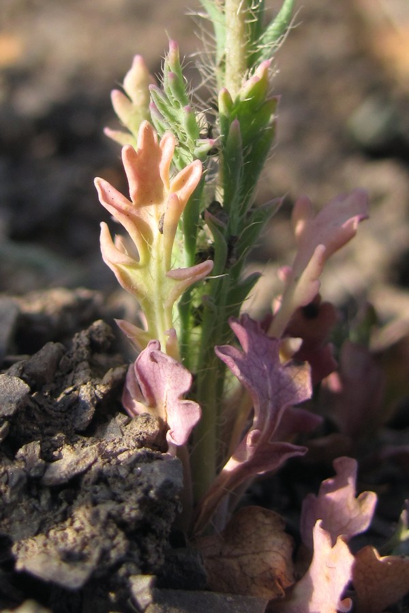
What distance separates the pink leaf located at column 162, row 392 from the camera? [mm] -> 114 millimeters
Please give distance of the small stone located at column 69, row 465 from the pink leaf located at column 162, row 392. [mm] -> 14 millimeters
From where this photo was taken, how far away is the small stone located at column 69, row 465? [mm] -> 110 millimeters
Let me know the depth of the dry brown leaf located at column 249, row 555. [mm] -> 117 millimeters
